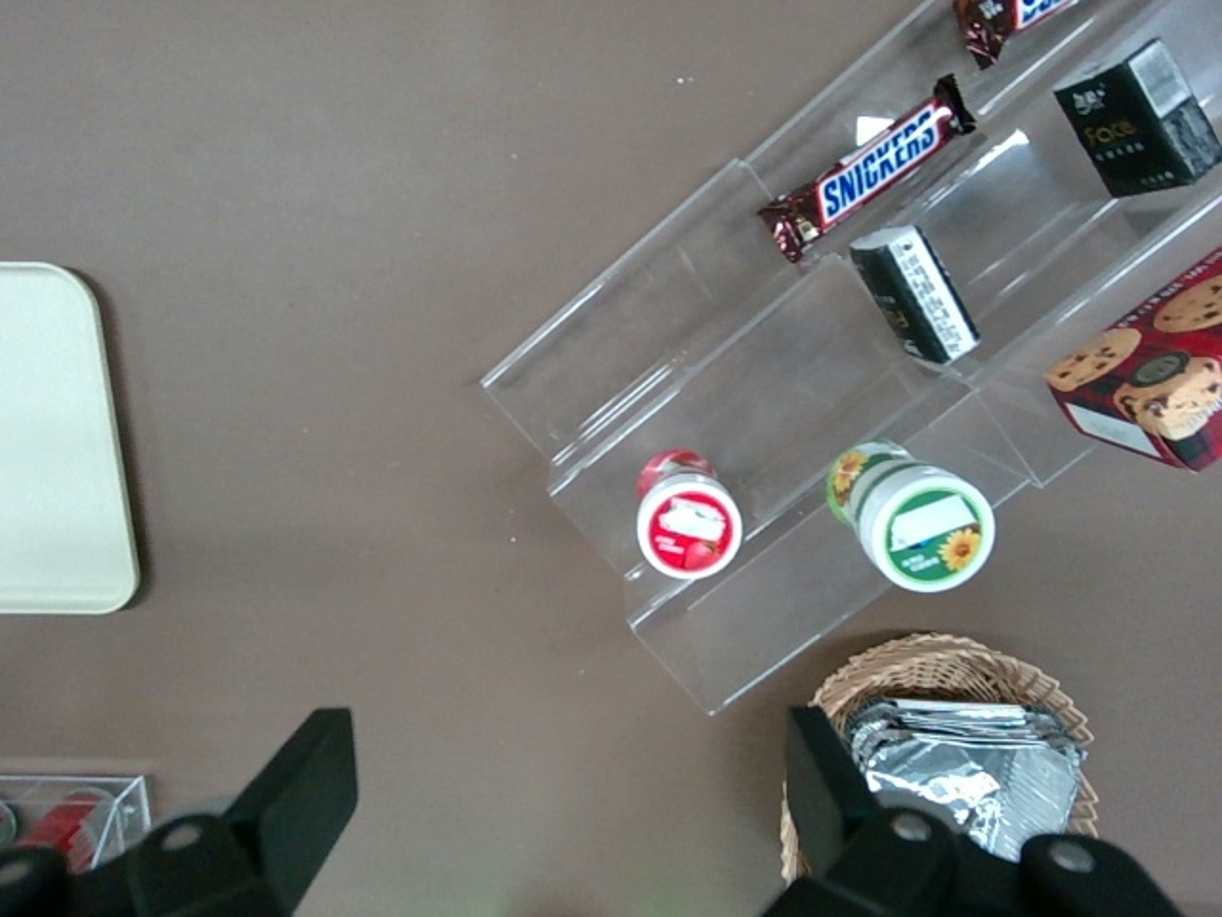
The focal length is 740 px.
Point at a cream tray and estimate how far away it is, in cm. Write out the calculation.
Location: (58, 440)
Opposite edges: (71, 270), (71, 614)
Size in pixels = 614 - 270 = 344 px
Physical size ≈ 26.6 cm
Distance from the camera = focal length * physical size / size in pixels = 740 * 26.6 / 344 = 57.2 cm
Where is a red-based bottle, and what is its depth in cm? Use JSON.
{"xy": [684, 516], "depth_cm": 38.5}
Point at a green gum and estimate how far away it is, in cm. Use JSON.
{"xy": [917, 520], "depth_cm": 32.0}
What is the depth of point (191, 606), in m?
0.581
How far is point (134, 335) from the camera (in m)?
0.531
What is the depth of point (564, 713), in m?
0.602
